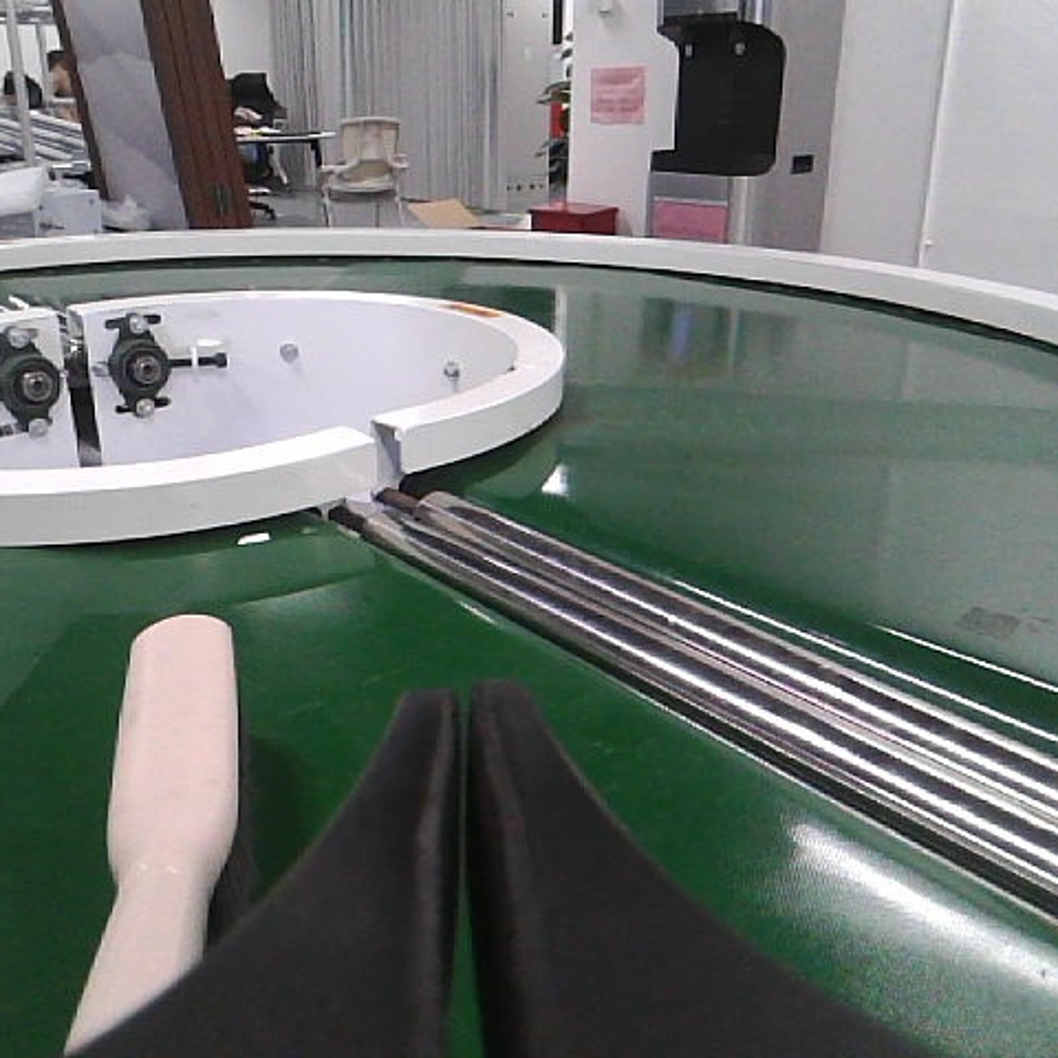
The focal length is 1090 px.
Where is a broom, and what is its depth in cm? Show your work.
Pixel: (181, 774)
Edges: (108, 828), (232, 848)
Apparent size = sqrt((232 - 108)^2 + (848 - 828)^2) = 126 px
Actual size ≈ 3.6 cm
Distance = focal length * actual size / apparent size = 1090 * 3.6 / 126 = 31.1 cm
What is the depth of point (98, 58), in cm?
219.8
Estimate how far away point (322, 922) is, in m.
0.07
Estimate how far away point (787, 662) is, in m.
0.50
